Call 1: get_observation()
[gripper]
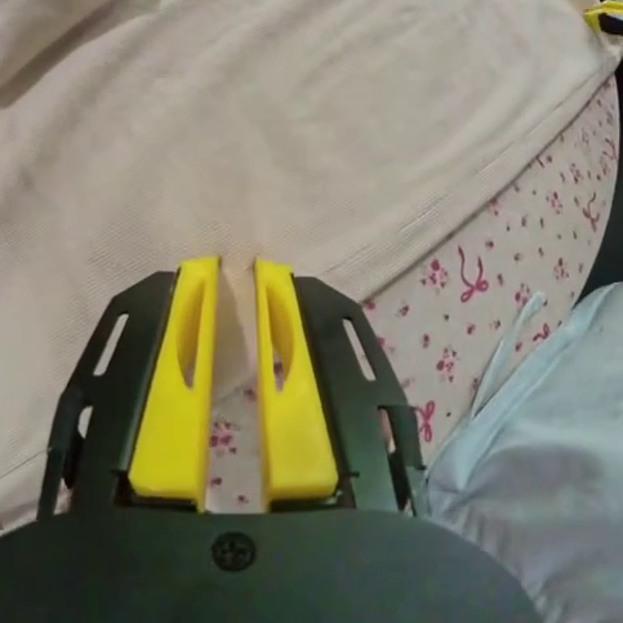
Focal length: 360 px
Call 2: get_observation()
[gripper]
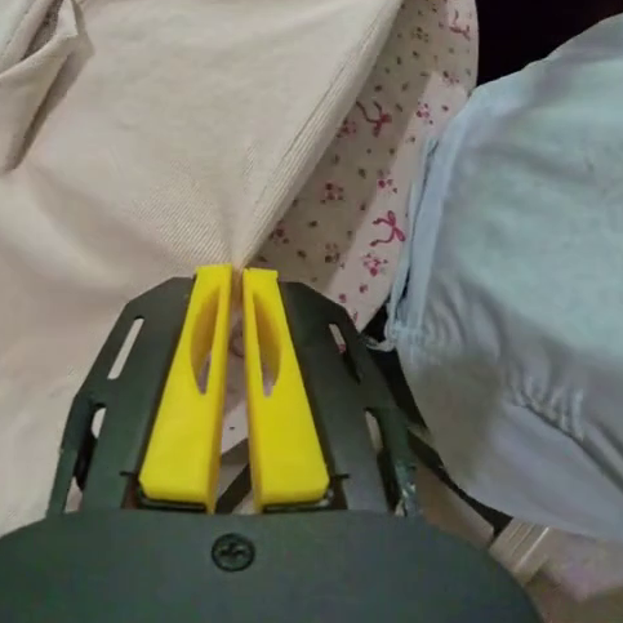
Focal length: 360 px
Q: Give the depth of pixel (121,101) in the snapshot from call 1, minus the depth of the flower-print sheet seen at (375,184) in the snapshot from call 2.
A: -10.0 cm
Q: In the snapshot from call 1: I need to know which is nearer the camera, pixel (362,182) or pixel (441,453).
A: pixel (362,182)
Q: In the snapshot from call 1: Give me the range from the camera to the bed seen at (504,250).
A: 18.6 cm
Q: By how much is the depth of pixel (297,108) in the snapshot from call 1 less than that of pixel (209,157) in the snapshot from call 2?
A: 4.2 cm
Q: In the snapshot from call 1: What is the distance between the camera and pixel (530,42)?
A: 19.4 cm
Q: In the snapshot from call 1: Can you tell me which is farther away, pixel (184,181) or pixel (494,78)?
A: pixel (494,78)
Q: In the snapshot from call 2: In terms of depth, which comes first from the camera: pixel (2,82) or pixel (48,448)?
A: pixel (2,82)
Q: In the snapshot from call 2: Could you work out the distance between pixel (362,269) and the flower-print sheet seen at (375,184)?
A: 5.5 cm
